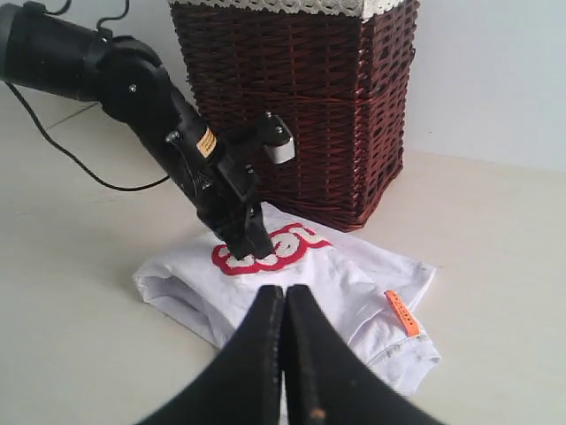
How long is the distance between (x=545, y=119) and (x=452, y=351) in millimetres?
454

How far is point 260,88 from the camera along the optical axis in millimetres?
596

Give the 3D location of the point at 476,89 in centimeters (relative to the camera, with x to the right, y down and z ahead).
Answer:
(33.1, -17.8, 74.6)

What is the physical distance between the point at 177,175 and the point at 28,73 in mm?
148

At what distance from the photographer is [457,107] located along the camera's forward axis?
77.6 cm

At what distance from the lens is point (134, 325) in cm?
54.2

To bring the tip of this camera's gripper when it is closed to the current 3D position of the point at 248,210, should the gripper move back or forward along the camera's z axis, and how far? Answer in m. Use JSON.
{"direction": "forward", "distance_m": 0.345}

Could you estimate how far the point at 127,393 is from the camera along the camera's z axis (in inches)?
18.35

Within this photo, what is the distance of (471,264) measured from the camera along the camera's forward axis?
58.9 cm

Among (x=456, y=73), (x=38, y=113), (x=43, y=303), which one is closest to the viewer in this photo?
(x=43, y=303)

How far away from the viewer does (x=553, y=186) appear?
72.7cm

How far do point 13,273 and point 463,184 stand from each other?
0.719 metres

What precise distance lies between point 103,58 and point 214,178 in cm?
14.5

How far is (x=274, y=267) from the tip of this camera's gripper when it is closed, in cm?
42.3

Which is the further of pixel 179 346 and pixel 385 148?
pixel 385 148

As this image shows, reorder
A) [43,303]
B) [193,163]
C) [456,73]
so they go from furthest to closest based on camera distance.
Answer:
[456,73]
[43,303]
[193,163]

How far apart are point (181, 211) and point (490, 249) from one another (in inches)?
18.83

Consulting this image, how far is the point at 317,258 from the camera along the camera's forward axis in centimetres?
56.3

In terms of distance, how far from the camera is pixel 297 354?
0.277 ft

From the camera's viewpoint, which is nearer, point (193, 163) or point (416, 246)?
point (193, 163)

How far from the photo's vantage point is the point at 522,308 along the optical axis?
523 mm

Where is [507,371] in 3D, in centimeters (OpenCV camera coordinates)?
(23.4, 18.3, 45.7)

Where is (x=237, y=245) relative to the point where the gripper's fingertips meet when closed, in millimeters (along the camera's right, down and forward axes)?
(-51, 24, 371)

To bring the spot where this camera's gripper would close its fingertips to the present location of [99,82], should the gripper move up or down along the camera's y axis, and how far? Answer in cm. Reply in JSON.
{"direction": "up", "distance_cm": 12.9}

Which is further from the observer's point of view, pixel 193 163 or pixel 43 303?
pixel 43 303

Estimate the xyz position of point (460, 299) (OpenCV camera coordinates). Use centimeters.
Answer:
(22.0, 12.9, 53.9)

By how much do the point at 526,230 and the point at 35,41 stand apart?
646 millimetres
